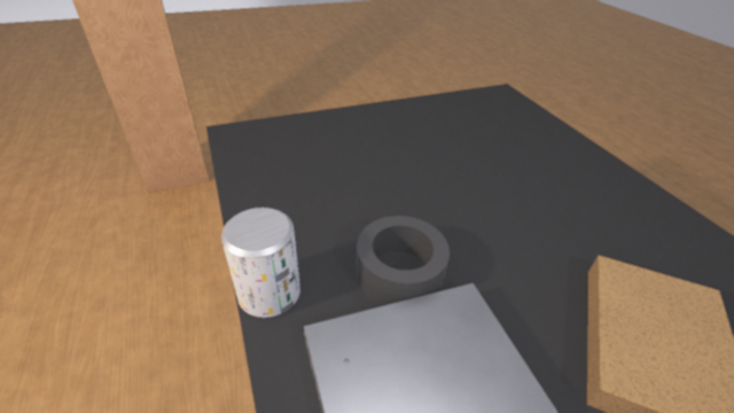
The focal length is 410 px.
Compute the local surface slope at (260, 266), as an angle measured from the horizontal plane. 90°.
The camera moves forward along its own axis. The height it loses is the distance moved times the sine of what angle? 40°.
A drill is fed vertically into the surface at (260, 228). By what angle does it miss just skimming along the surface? 90°.
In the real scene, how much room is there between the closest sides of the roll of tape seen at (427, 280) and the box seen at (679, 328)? 17 centimeters.
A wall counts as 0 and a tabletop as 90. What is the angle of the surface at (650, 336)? 90°.
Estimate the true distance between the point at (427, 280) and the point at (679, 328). 28 centimeters.
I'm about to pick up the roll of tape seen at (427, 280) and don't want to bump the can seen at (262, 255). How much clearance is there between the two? 7 centimeters.
